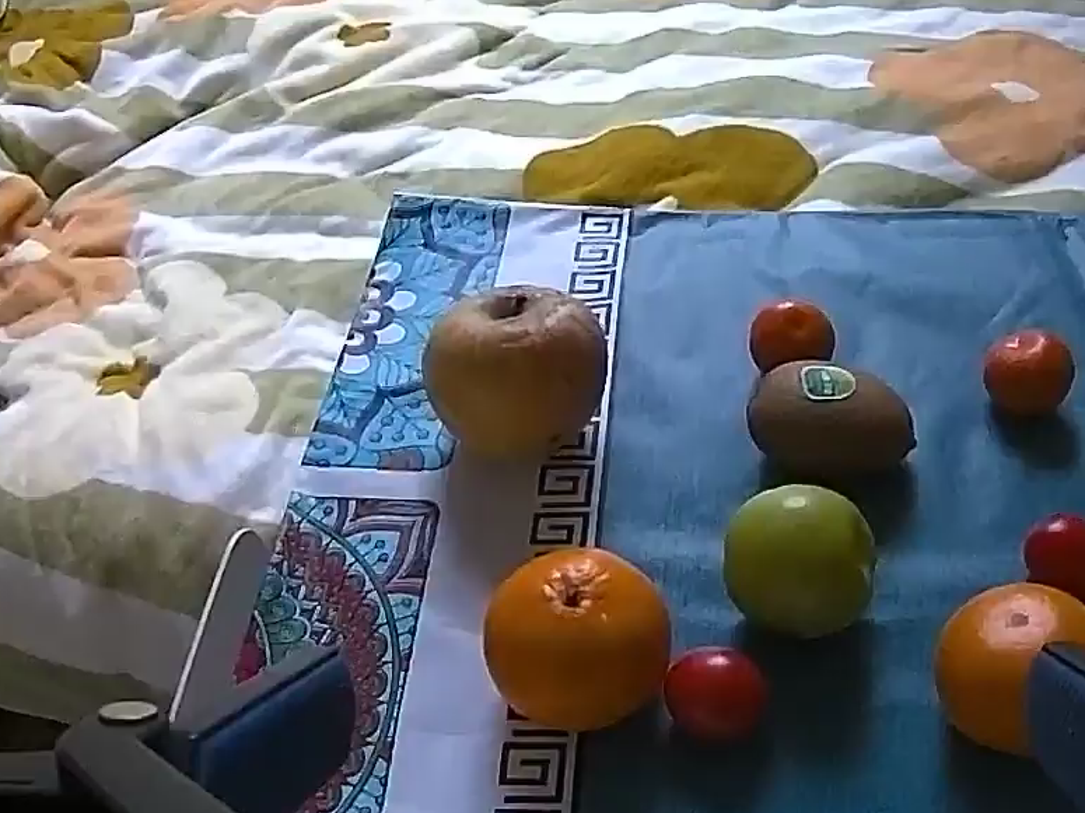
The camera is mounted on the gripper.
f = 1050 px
Would pulling the kiwi toward the brown apple mean dragging it to the right in the image?
Answer: no
To slide the kiwi until it touches the brown apple, which way, right or left, must the kiwi be pushed as seen in the image?
Answer: left
